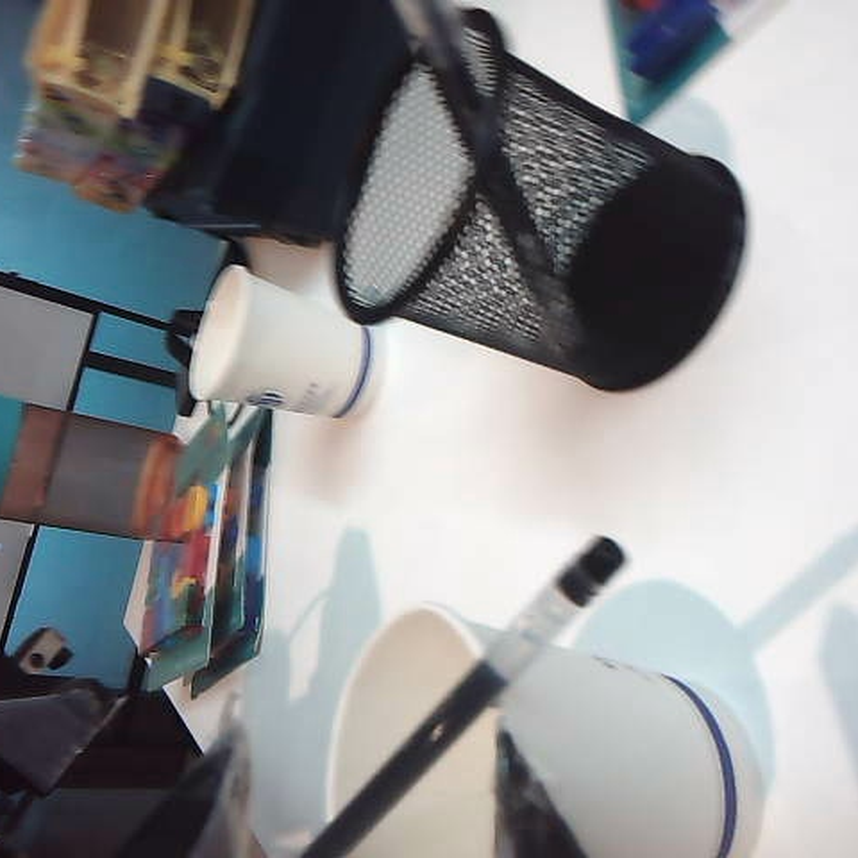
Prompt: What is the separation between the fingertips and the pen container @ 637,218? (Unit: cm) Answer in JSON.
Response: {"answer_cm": 18.1}

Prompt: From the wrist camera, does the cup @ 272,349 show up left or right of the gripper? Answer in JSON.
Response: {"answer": "left"}

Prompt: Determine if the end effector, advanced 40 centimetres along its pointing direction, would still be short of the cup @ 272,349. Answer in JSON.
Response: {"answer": false}

